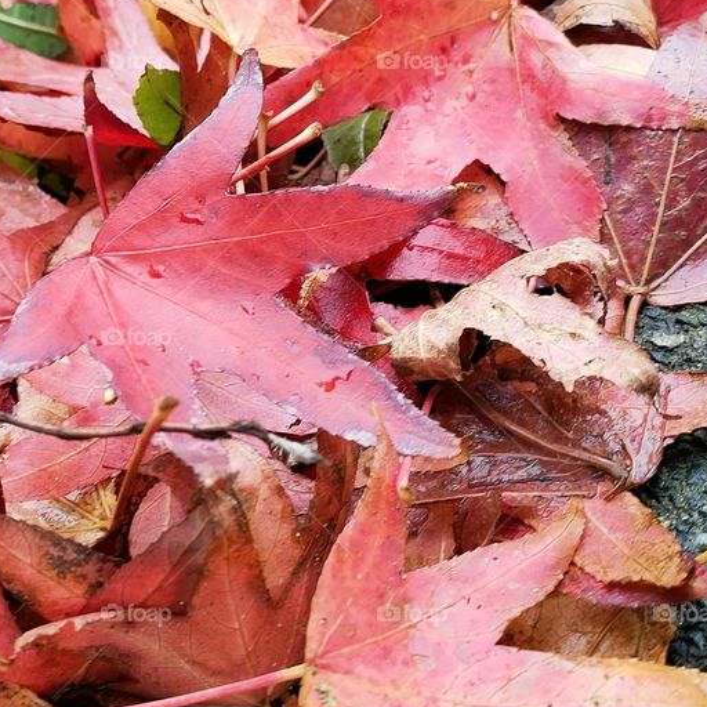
the leaf stem at pixel (165, 704) observed depth	12.8 inches
the autumn leaf at pixel (221, 289) distance from the leaf stem at pixel (165, 704)	3.9 inches
